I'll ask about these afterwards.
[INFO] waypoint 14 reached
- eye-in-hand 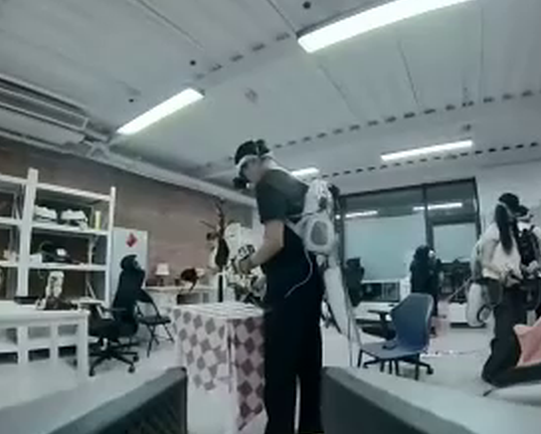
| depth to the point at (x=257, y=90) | 2.71 m |
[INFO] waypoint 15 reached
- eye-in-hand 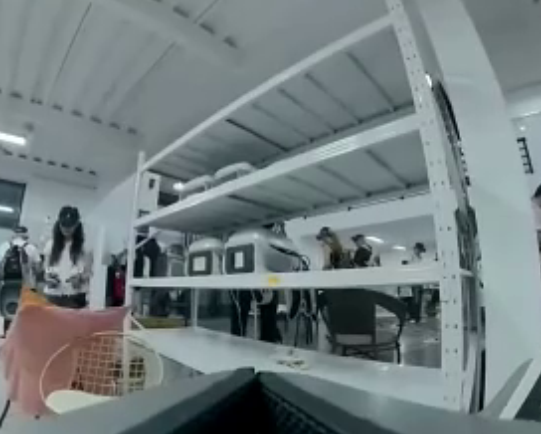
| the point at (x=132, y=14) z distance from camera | 1.60 m |
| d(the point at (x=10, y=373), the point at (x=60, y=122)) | 2.75 m |
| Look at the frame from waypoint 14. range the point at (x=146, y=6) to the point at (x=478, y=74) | 2.88 m |
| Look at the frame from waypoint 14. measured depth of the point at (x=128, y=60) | 2.13 m |
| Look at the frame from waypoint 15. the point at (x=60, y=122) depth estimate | 2.82 m |
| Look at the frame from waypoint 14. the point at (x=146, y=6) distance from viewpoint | 1.67 m |
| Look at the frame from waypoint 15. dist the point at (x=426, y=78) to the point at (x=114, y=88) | 2.77 m |
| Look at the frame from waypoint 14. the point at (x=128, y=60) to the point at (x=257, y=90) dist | 1.19 m |
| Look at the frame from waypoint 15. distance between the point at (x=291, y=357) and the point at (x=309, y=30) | 2.18 m |
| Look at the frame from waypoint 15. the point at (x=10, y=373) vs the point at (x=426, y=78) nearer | the point at (x=426, y=78) |
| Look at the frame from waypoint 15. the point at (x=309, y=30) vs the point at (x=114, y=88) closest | the point at (x=309, y=30) |
